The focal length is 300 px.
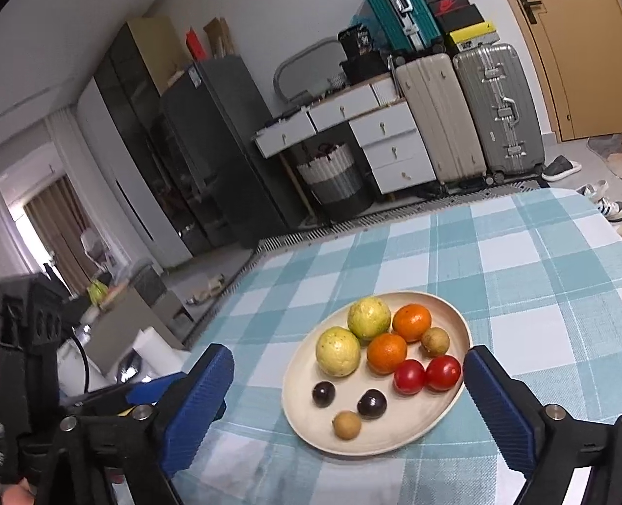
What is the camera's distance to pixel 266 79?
197.8 centimetres

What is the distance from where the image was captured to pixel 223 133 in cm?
181.7

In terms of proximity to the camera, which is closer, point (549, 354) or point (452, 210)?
point (549, 354)

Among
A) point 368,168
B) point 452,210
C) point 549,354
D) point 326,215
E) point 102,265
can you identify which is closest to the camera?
point 549,354

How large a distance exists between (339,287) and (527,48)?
6.407ft

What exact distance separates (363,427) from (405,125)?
59.16 inches

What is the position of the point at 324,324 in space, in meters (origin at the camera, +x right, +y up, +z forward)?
(0.015, -0.085, 0.350)

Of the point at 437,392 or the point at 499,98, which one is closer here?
the point at 437,392

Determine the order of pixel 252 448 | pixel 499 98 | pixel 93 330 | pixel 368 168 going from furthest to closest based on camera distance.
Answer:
pixel 368 168 > pixel 499 98 > pixel 93 330 > pixel 252 448

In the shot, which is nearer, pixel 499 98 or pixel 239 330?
pixel 239 330

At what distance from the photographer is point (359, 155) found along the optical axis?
5.869 ft

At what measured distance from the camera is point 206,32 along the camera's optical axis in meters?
1.850

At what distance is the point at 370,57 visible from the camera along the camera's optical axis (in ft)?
4.347

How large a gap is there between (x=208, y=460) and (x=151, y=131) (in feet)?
8.585

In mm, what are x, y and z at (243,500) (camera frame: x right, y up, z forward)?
(-75, -236, 212)

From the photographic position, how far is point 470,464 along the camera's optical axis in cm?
15.6

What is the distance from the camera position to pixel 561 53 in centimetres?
104.9

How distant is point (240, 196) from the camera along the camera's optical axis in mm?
2069

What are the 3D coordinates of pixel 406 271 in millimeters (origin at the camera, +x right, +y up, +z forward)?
(131, -26, 400)

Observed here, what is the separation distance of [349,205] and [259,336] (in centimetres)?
146.0

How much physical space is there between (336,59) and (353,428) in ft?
6.649

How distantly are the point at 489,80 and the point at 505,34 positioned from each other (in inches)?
24.55

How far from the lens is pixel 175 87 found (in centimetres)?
172.2
